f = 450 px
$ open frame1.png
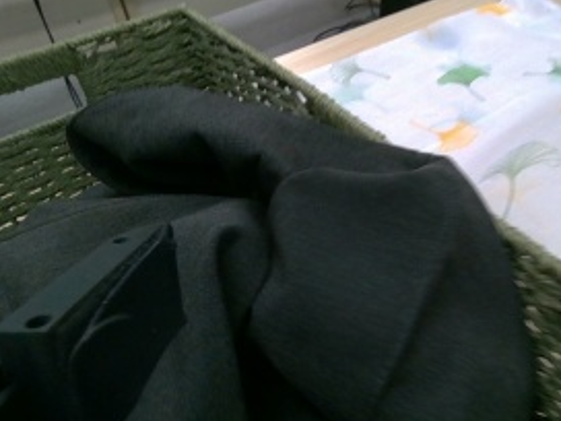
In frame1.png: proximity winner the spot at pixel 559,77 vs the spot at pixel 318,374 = spot at pixel 318,374
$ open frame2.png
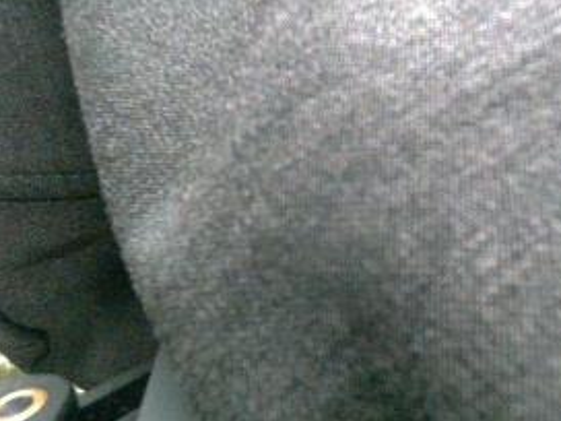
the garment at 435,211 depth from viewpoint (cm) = 4.9
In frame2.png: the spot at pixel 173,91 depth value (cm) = 6.6
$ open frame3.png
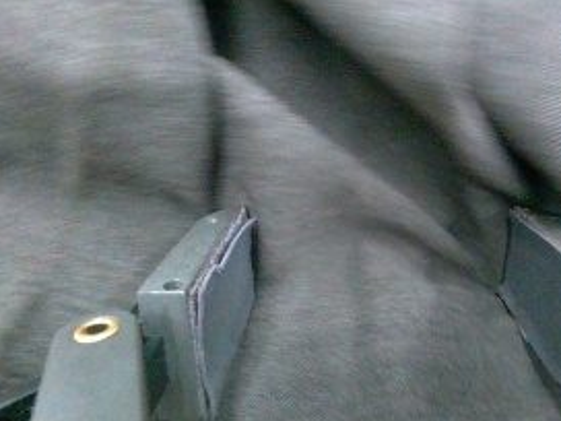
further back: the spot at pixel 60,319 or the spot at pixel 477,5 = spot at pixel 60,319
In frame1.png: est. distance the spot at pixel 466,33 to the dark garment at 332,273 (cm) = 47.8
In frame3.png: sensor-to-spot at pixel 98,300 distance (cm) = 10.9
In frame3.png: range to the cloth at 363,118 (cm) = 11.5
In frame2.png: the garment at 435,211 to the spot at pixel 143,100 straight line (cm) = 4.4
